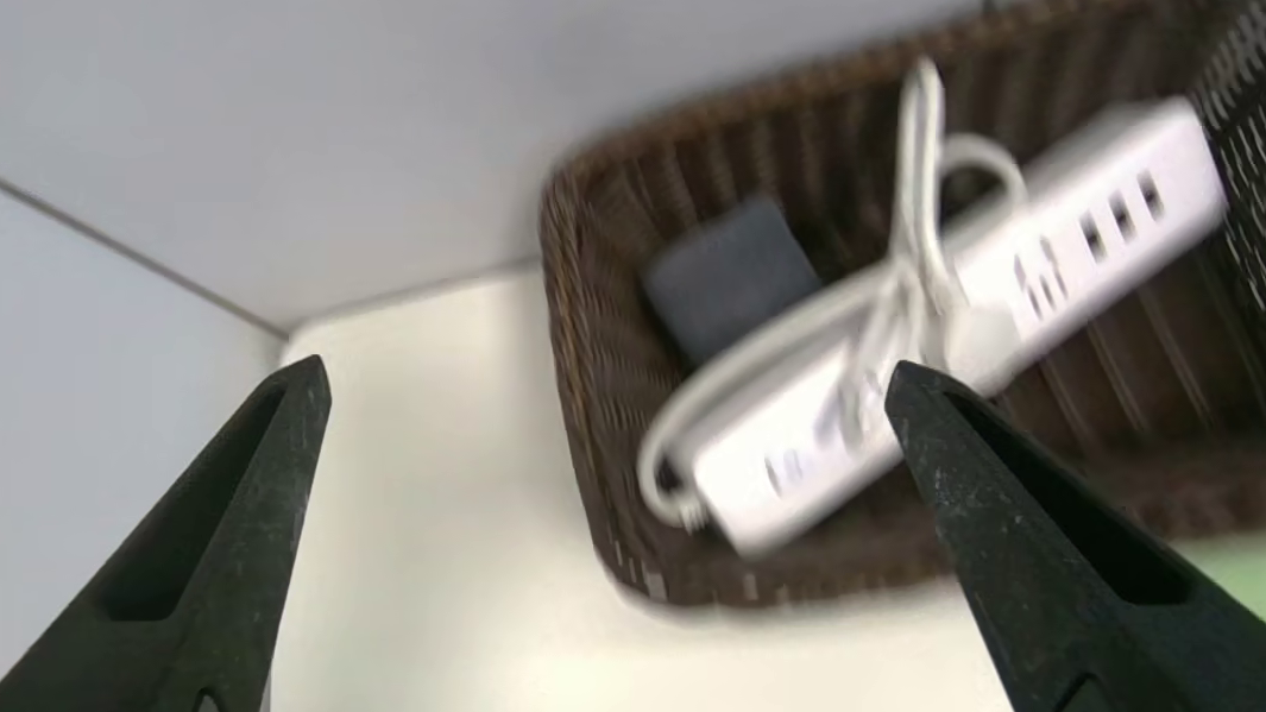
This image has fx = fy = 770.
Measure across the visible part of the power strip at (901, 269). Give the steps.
Actual size: about 25.3 cm
Edge pixels: (636, 470), (1115, 108)
Size in the image = sqrt((1115 - 636)^2 + (470 - 108)^2) = 600 px
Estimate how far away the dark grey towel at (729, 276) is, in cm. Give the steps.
Actual size: about 6.7 cm
Edge pixels: (660, 321), (793, 236)
Size in the image = sqrt((793 - 660)^2 + (321 - 236)^2) = 158 px
Depth = focal length * actual size / size in the image = 770 * 6.7 / 158 = 32.7 cm
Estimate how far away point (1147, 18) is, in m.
0.28
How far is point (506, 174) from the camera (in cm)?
36.2
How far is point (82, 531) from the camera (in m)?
0.34
